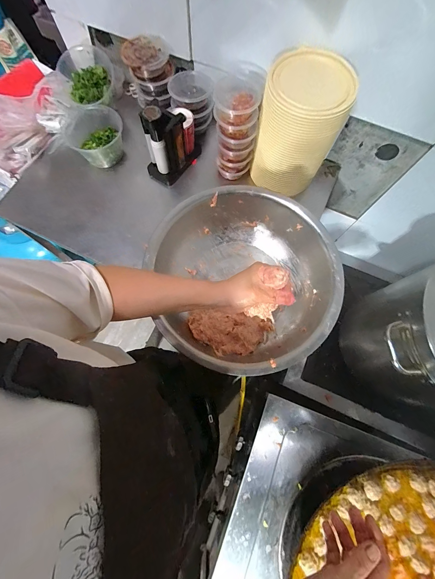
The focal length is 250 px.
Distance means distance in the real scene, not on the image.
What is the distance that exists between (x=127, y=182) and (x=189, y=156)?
0.573 feet

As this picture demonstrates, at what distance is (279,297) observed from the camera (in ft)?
1.119

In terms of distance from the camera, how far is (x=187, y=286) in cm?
35.7

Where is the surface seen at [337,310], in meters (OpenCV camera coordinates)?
(0.219, 0.038, 0.457)

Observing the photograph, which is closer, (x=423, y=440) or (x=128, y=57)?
(x=128, y=57)

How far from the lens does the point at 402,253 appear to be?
85.6 centimetres

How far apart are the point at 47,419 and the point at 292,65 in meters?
0.650

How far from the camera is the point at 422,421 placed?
738mm

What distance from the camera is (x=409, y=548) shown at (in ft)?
1.323

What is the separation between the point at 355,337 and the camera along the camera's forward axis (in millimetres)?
808

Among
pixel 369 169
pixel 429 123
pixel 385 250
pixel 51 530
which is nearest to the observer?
pixel 51 530

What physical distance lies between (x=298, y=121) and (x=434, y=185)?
421 mm

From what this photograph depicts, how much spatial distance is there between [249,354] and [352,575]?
302mm

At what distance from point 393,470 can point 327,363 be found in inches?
16.86

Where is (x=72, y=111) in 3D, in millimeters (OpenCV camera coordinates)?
(-370, -457, 640)

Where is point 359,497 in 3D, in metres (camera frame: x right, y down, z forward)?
(0.236, 0.348, 0.418)

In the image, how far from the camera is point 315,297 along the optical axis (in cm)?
52.2

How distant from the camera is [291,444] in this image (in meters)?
0.577

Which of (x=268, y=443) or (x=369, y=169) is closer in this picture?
(x=268, y=443)

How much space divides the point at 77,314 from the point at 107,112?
60.5 centimetres

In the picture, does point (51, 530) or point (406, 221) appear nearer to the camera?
point (51, 530)

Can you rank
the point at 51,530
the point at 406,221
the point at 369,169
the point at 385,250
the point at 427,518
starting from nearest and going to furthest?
the point at 51,530 < the point at 427,518 < the point at 369,169 < the point at 406,221 < the point at 385,250

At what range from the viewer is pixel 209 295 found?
35.4 cm
